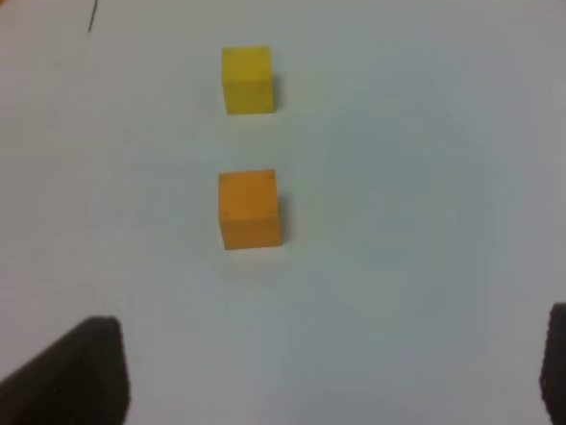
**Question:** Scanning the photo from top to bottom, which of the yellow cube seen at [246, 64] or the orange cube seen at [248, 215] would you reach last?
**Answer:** The orange cube.

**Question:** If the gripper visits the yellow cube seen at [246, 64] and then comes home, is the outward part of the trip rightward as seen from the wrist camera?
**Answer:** No.

